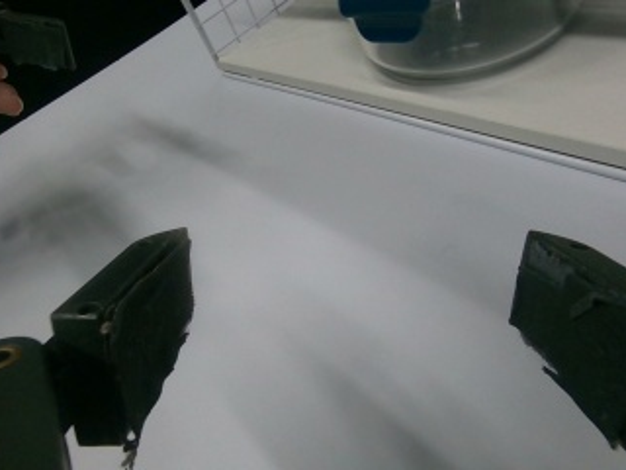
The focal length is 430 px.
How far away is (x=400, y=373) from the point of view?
156 mm

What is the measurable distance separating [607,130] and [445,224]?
3.12 inches

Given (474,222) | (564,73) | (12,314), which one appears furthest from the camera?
(12,314)

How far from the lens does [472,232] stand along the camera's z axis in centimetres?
18.7

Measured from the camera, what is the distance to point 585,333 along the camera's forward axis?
73mm

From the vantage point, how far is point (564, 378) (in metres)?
0.08

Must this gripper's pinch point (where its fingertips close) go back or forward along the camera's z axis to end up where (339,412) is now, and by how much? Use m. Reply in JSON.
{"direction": "forward", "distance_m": 0.042}

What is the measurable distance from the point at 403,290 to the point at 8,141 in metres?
0.47

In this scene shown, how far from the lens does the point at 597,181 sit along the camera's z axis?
183 millimetres

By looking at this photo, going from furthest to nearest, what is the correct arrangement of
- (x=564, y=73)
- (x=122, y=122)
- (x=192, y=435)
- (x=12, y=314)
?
(x=122, y=122) > (x=12, y=314) > (x=564, y=73) > (x=192, y=435)

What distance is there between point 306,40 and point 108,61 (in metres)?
0.33

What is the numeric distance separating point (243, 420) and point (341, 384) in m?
0.04

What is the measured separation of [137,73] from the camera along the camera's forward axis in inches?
18.08

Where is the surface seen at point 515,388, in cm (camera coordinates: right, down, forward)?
(6.7, 5.1, 14.1)

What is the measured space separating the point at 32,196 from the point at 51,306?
0.15 m

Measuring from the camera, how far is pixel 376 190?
8.78 inches

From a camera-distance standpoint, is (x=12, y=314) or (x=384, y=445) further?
(x=12, y=314)

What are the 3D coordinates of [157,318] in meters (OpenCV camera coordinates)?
(-0.028, 0.015, 0.076)

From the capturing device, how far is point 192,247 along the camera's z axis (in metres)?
0.24

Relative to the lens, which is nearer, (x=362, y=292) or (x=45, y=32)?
(x=362, y=292)

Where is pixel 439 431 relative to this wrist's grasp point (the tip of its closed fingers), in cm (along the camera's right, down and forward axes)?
(3.3, 5.8, 2.7)

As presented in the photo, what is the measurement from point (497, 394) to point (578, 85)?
15.9cm

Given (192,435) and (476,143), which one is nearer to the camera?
(192,435)

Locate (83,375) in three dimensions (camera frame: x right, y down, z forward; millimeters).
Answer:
(-35, 21, 64)

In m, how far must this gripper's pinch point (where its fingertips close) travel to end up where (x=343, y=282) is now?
0.08

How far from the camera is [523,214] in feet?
0.60

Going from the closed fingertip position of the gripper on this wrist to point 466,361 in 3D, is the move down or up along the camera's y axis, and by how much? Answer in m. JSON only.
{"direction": "down", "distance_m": 0.039}
